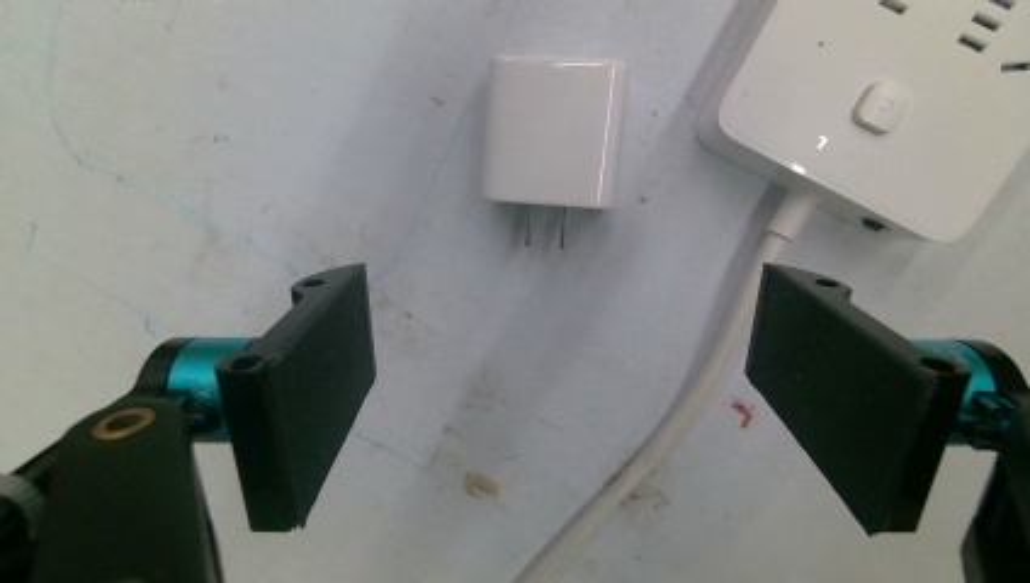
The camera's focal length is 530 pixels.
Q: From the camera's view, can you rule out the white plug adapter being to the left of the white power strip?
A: No
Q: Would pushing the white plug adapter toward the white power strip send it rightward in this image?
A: Yes
